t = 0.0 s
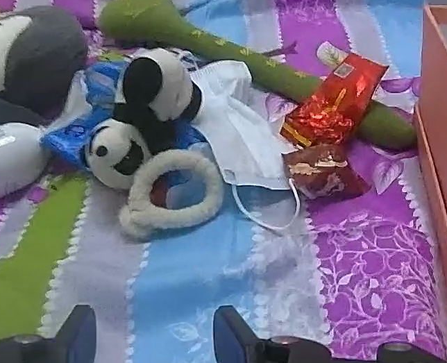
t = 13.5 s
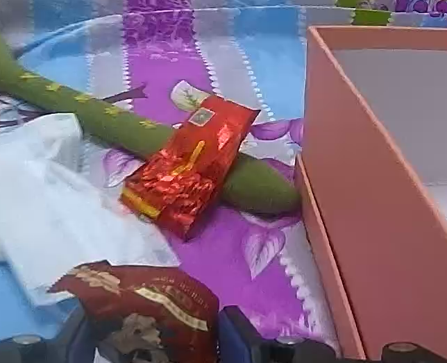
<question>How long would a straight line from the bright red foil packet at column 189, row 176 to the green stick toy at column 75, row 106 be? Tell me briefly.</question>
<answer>Straight line: 13.8 cm.</answer>
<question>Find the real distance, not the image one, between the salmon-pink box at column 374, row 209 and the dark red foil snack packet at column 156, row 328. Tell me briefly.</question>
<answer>About 10.2 cm apart.</answer>
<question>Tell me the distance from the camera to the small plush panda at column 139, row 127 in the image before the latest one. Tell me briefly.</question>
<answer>Roughly 36.4 cm from the viewpoint.</answer>
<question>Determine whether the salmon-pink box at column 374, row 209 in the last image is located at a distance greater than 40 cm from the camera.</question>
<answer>No</answer>
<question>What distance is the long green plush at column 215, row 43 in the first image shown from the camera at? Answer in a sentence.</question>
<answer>The camera is 53.7 cm from the long green plush at column 215, row 43 in the first image shown.</answer>
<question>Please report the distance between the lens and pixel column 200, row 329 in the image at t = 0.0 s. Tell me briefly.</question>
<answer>29.5 cm.</answer>
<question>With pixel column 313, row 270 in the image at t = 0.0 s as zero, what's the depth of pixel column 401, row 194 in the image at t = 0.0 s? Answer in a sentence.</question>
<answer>Pixel column 401, row 194 in the image at t = 0.0 s is 5.5 cm farther back.</answer>
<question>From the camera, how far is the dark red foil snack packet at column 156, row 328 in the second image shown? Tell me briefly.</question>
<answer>Depth: 13.0 cm.</answer>
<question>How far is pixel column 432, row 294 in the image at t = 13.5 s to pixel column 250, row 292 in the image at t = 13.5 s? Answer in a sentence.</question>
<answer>I'd say 14.9 cm.</answer>
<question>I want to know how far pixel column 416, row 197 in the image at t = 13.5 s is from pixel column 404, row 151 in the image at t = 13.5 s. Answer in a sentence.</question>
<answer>It comes to 19.8 cm.</answer>
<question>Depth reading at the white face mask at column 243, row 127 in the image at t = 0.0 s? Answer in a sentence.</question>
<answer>The depth is 42.2 cm.</answer>
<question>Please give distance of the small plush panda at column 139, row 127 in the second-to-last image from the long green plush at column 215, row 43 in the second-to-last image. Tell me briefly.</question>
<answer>About 21.0 cm.</answer>
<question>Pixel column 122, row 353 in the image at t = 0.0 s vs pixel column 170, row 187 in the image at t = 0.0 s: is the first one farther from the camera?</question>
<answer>No</answer>
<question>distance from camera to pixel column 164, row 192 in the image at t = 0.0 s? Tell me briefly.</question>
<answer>Around 37.3 cm.</answer>
